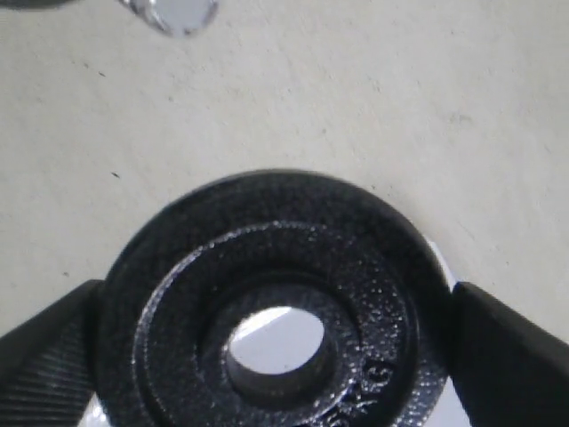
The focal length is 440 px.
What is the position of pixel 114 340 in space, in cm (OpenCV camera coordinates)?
(-3.5, 3.0, 9.2)

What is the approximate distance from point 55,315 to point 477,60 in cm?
31.0

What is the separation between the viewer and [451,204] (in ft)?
1.003

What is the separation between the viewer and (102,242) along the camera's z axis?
0.946 ft

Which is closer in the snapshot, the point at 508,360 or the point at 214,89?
the point at 508,360

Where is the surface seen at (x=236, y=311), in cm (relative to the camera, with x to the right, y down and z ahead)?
(-1.0, 2.5, 9.3)

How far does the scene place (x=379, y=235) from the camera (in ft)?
0.310

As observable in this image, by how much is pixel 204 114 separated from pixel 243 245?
218 millimetres

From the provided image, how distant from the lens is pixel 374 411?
0.062 m

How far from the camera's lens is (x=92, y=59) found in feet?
0.949

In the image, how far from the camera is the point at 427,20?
30.7 cm

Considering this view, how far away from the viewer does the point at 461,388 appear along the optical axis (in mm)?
98

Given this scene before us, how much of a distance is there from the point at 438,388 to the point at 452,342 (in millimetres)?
11

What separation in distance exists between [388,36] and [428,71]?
0.122ft

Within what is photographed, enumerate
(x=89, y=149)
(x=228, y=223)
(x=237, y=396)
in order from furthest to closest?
(x=89, y=149), (x=228, y=223), (x=237, y=396)

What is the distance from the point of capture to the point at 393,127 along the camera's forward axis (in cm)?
30.4

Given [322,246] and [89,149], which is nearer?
[322,246]
